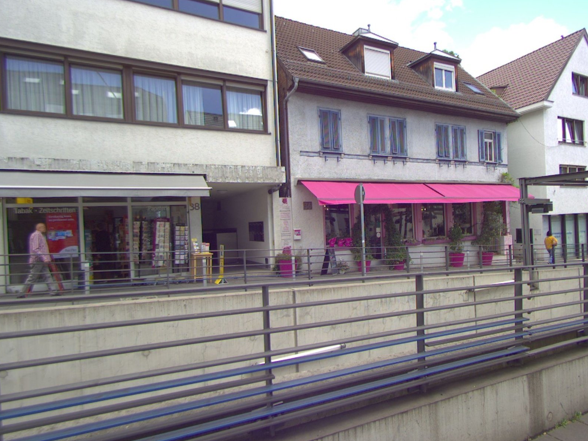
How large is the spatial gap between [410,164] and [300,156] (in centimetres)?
540

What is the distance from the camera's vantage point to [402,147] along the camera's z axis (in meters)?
15.3

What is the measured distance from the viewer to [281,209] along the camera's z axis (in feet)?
42.6

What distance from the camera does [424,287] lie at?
20.0 feet

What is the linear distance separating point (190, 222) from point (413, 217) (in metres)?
9.40

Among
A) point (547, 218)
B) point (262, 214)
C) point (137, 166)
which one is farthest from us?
point (547, 218)

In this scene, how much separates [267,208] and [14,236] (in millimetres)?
6991

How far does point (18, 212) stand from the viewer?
34.7 feet

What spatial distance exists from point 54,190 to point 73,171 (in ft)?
3.11

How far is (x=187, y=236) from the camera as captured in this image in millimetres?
11493

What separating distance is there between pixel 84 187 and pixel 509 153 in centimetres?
2203

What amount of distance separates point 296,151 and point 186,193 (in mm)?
4862

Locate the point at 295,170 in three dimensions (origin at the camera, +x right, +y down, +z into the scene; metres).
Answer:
(0.07, -1.72, 13.17)

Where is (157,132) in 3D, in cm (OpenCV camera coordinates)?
(-405, -252, 1112)

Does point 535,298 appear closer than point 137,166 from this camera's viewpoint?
Yes

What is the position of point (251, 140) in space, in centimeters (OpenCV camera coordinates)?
(-143, -260, 1239)

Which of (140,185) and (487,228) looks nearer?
(140,185)

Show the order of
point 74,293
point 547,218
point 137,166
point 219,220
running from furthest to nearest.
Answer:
point 547,218 > point 219,220 > point 137,166 > point 74,293

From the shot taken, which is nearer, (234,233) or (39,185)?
(39,185)

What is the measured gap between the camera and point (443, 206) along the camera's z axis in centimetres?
1655

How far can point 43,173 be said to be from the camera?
885cm

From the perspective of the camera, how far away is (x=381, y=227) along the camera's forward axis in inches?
584

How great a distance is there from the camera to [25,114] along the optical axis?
9747mm
